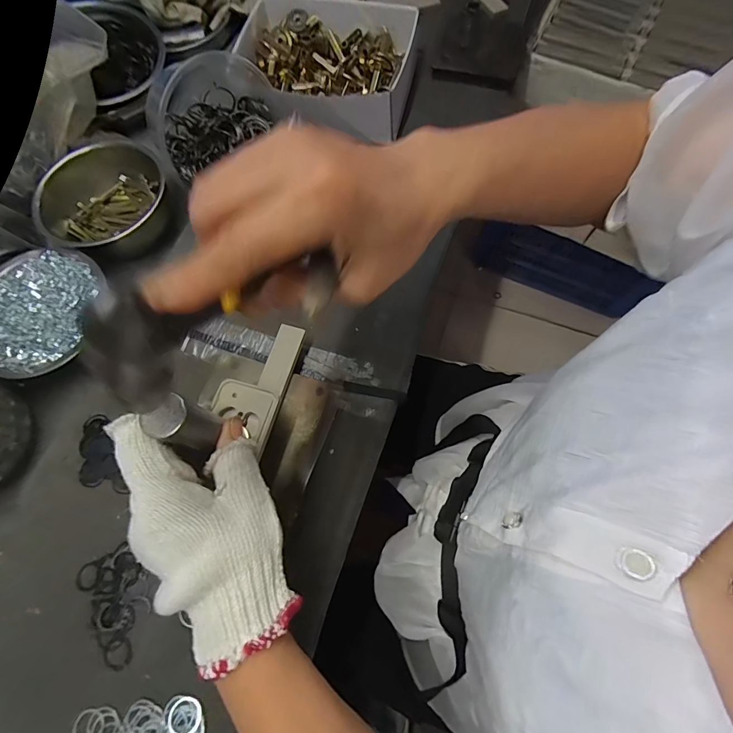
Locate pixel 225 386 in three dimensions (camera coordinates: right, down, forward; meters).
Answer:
(-0.112, 0.016, 0.314)

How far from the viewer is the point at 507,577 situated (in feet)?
0.731

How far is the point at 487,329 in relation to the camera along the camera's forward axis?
1246mm

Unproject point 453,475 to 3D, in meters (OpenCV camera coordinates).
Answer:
(0.082, 0.103, 0.375)

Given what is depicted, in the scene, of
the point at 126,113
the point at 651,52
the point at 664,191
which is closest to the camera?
the point at 664,191

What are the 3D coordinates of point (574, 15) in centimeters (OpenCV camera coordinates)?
(37.1, -62.5, 70.8)

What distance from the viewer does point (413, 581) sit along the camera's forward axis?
0.370m

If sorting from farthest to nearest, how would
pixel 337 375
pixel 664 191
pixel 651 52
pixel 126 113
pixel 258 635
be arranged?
pixel 651 52
pixel 126 113
pixel 337 375
pixel 664 191
pixel 258 635

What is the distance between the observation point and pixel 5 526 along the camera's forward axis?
34.4cm

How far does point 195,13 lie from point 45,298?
0.421 metres

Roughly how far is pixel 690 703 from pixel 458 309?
1124 mm

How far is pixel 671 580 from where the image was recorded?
169 mm

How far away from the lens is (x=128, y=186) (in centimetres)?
44.7

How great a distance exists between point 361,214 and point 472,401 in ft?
1.086

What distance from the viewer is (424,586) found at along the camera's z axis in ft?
1.192

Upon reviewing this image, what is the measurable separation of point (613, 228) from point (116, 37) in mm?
587

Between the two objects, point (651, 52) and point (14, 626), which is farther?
point (651, 52)

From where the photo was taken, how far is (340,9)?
47.1 cm

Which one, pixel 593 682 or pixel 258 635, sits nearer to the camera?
pixel 593 682

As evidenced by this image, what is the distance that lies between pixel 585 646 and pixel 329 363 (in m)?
0.275

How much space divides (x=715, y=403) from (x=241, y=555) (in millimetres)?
243

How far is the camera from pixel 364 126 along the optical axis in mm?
449

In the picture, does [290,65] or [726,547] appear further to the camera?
[290,65]
